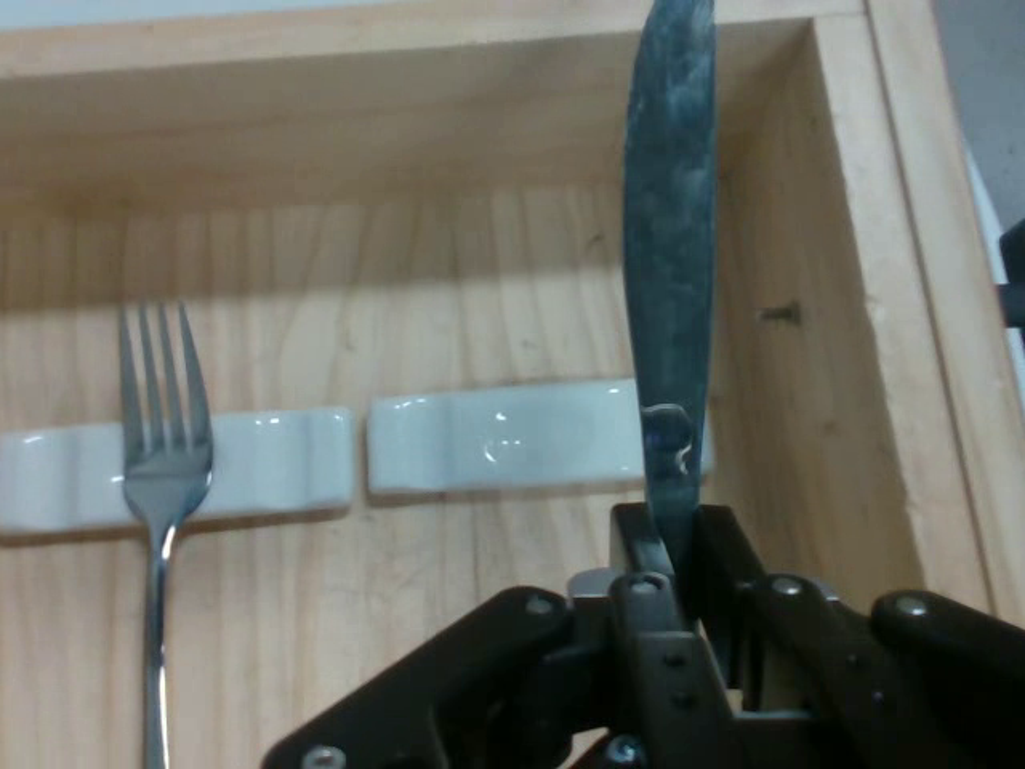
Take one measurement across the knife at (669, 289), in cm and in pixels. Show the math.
Actual span ≈ 1.5 cm
Edge pixels: (625, 289), (713, 289)
Span in pixels = 713 − 625 = 88 px
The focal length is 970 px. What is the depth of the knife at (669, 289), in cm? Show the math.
Distance = focal length × actual span / span in pixels = 970 × 1.5 / 88 = 16.5 cm
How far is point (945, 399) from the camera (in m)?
0.24
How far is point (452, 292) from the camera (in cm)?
34.2
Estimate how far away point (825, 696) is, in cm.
10.6
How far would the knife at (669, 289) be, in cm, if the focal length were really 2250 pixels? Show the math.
Distance = focal length × actual span / span in pixels = 2250 × 1.5 / 88 = 38.4 cm
